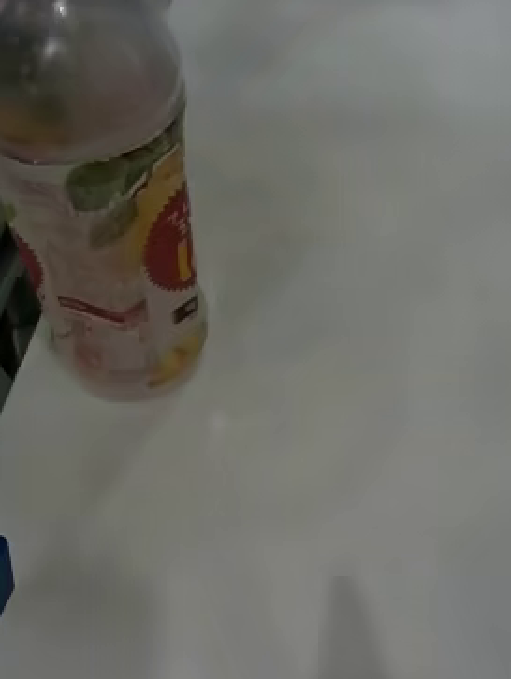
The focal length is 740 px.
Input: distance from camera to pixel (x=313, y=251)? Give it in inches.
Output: Around 14.6 in.
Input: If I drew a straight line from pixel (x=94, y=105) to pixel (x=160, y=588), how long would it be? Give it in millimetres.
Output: Approximately 175 mm.
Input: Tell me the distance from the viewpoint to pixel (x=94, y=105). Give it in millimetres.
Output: Around 200 mm.
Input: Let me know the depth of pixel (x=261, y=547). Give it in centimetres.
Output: Close to 28.8 cm.
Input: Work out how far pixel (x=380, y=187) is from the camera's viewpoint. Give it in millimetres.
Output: The depth is 397 mm.
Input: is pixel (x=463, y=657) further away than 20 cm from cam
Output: yep
